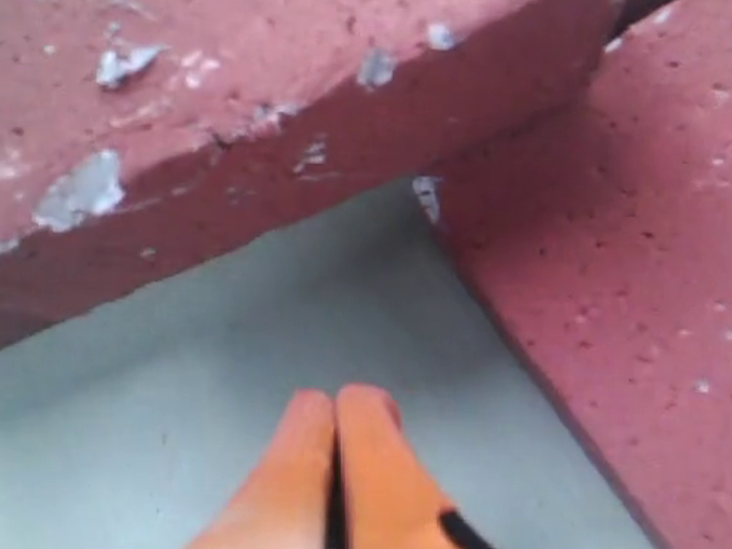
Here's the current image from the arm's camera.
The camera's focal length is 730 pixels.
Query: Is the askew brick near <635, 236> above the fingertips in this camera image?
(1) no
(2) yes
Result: (2)
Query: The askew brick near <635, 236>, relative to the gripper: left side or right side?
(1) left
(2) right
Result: (2)
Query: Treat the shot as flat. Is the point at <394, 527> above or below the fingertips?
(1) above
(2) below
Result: (2)
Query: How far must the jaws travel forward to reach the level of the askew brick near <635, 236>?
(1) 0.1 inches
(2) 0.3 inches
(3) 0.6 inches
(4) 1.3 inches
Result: (4)
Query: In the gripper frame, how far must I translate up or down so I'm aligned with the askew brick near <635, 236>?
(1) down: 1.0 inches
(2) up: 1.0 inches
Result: (2)
